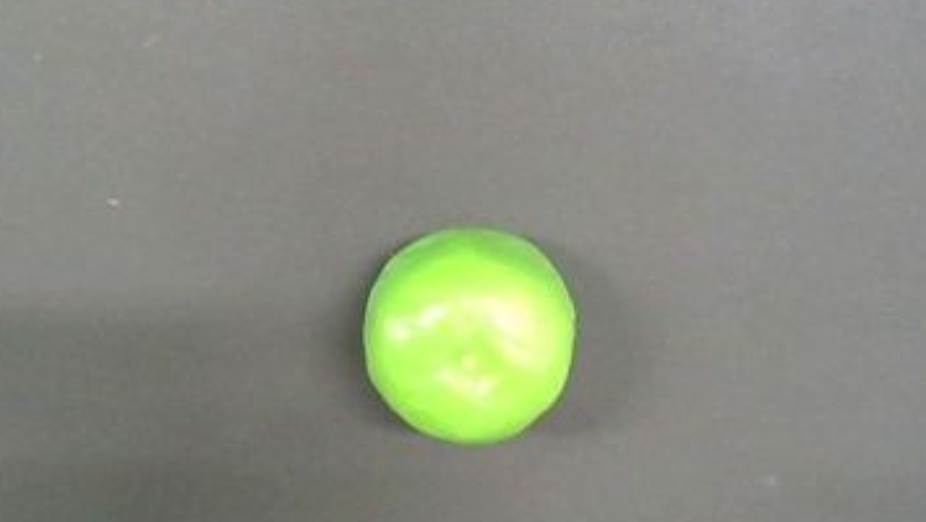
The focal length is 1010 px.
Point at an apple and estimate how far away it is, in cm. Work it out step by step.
Position in the image: (468, 335)
Opposite edges: (470, 228), (470, 445)
Span in the image = 445 − 228 = 217 px
True span ≈ 7.7 cm
Distance = focal length × true span / span in the image = 1010 × 7.7 / 217 = 35.8 cm
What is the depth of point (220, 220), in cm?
40.0
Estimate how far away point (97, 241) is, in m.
0.400
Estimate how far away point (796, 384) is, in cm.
41.7
